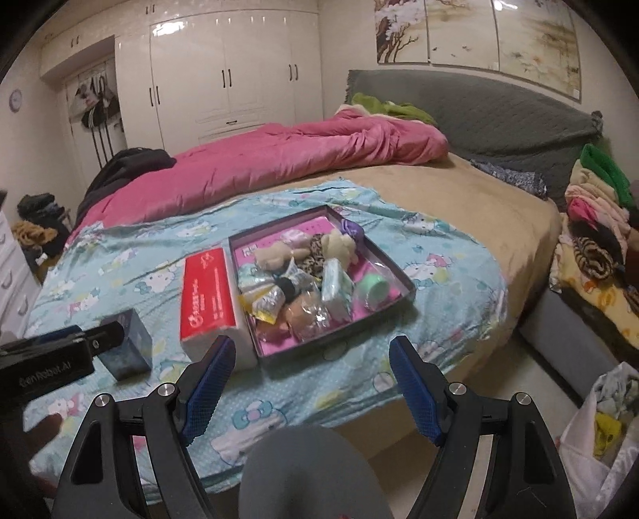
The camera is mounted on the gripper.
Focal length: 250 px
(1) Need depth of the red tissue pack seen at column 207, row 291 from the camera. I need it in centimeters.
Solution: About 29.2 cm.
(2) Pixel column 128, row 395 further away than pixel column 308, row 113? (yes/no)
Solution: No.
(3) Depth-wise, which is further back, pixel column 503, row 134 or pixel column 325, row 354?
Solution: Pixel column 503, row 134.
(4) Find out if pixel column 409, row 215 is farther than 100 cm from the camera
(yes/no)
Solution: No.
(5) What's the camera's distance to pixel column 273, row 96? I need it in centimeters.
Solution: About 229.4 cm.
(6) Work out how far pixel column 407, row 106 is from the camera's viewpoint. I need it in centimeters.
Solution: About 138.4 cm.
